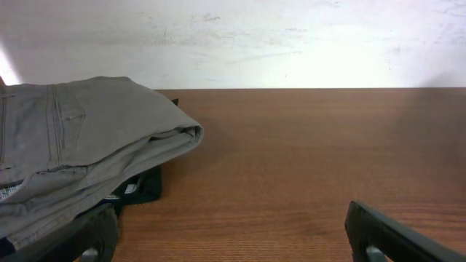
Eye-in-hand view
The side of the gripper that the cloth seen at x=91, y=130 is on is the left.
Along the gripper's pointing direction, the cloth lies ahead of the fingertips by 202 millimetres.
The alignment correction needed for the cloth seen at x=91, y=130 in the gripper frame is 184 millimetres left and 61 millimetres down.
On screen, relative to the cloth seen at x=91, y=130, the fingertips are lower.
